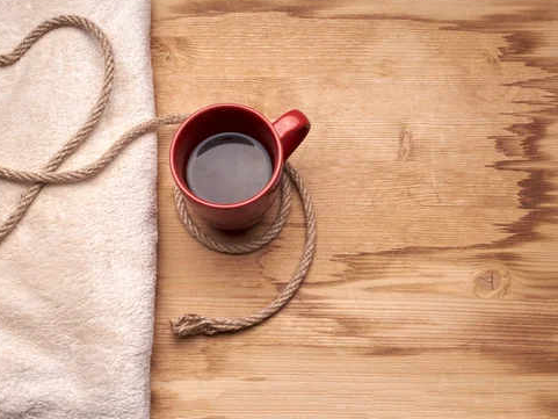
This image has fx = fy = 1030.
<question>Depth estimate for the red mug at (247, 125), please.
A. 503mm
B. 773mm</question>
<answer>B</answer>
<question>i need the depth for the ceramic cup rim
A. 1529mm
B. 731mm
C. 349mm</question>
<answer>B</answer>
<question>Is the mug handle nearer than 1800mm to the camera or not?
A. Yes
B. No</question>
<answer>A</answer>
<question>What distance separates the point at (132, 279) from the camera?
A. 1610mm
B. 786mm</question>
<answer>B</answer>
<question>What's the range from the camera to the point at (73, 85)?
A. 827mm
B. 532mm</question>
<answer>A</answer>
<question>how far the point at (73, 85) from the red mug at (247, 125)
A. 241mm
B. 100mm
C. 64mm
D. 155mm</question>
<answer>D</answer>
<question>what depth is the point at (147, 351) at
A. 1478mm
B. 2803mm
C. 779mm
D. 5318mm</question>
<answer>C</answer>
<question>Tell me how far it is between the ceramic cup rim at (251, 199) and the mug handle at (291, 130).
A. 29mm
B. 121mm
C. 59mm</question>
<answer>C</answer>
